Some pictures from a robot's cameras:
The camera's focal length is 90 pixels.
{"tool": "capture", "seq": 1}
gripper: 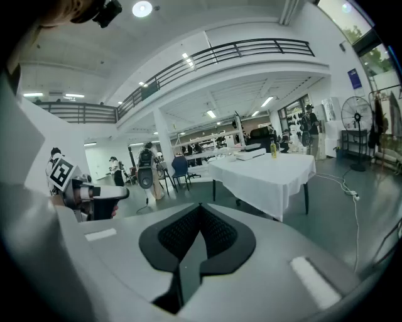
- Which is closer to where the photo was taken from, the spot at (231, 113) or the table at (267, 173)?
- the table at (267, 173)
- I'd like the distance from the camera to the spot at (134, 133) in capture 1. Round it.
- 14ft
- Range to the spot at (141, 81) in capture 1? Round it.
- 8ft
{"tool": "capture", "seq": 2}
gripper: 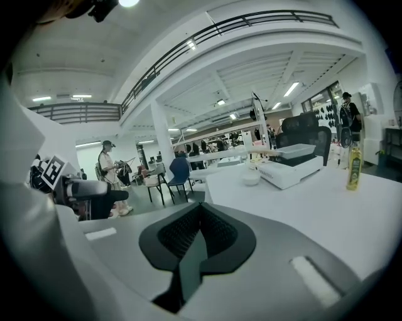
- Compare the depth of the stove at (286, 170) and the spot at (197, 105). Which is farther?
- the spot at (197, 105)
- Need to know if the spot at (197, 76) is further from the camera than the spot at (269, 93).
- no
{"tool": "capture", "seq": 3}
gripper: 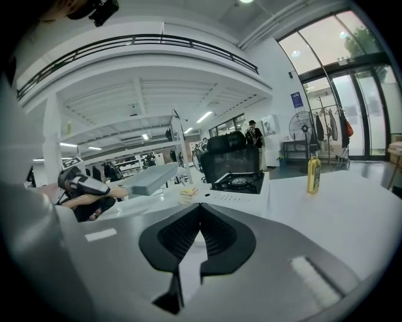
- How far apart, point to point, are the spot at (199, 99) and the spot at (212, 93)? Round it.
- 2ft
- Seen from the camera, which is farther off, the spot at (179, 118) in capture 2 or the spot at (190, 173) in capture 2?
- the spot at (179, 118) in capture 2
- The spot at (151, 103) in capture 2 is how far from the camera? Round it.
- 7ft
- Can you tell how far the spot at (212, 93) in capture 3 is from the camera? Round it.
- 8ft
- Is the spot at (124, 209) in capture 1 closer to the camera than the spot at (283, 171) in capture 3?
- yes
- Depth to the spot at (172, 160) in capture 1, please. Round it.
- 9ft
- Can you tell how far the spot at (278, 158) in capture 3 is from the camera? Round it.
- 8ft
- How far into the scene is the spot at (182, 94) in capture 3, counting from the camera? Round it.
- 8ft
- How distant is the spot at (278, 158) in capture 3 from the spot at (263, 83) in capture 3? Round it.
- 8ft
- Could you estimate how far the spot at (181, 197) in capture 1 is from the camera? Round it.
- 6ft
